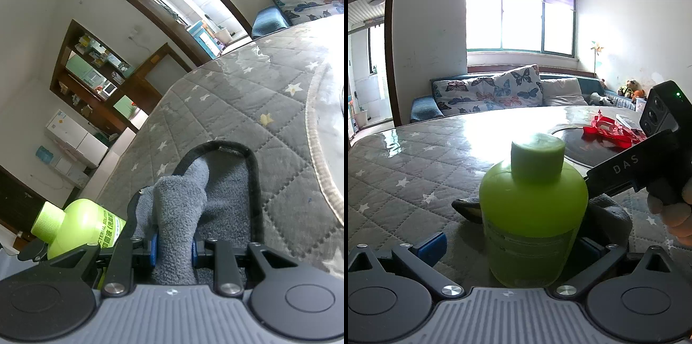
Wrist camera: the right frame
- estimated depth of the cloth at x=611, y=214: 145 mm
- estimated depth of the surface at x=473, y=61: 2257 mm
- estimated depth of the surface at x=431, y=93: 1693 mm
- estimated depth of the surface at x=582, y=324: 43 mm
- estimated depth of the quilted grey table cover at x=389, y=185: 258 mm
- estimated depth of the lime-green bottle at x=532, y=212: 101 mm
